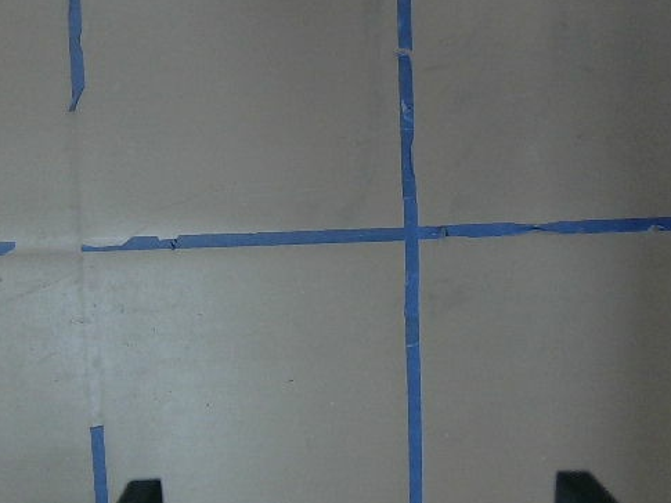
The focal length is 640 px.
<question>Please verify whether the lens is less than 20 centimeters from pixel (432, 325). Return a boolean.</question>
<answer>False</answer>
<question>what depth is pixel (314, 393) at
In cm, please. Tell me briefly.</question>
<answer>Maybe 49.6 centimeters.</answer>
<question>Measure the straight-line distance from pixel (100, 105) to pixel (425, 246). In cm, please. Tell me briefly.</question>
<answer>They're about 26.7 centimeters apart.</answer>
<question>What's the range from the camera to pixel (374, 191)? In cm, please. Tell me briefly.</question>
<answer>48.5 centimeters or so.</answer>
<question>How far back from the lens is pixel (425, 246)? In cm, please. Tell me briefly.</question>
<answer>48.8 centimeters from the camera.</answer>
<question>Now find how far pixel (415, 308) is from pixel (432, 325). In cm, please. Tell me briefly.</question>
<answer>The distance is about 1.8 centimeters.</answer>
